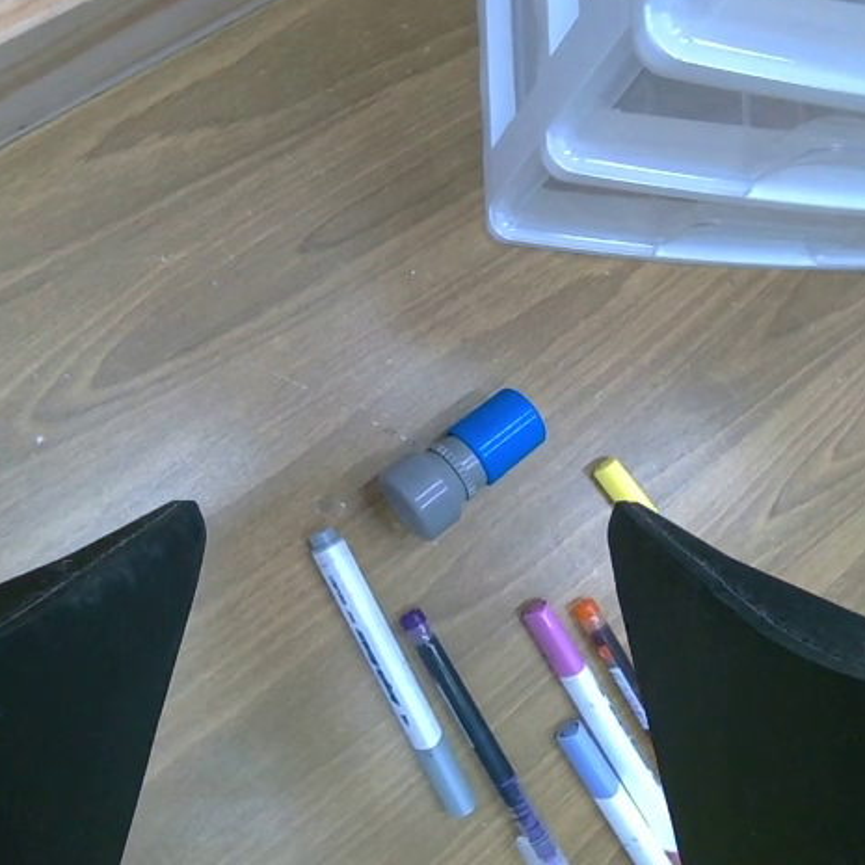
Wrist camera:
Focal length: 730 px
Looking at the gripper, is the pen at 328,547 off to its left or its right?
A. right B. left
B

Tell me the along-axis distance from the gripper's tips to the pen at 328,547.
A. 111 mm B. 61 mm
B

